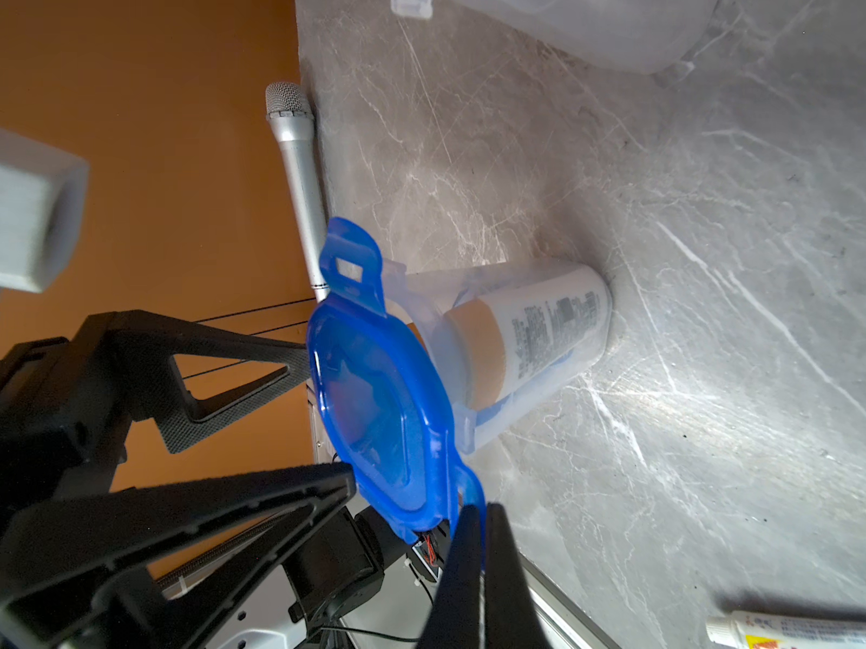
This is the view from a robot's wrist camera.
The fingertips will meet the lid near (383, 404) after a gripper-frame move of 3.5 cm to the left, 0.6 cm up and 3.8 cm forward.
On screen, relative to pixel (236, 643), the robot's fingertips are higher.
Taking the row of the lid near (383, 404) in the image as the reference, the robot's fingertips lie below it.
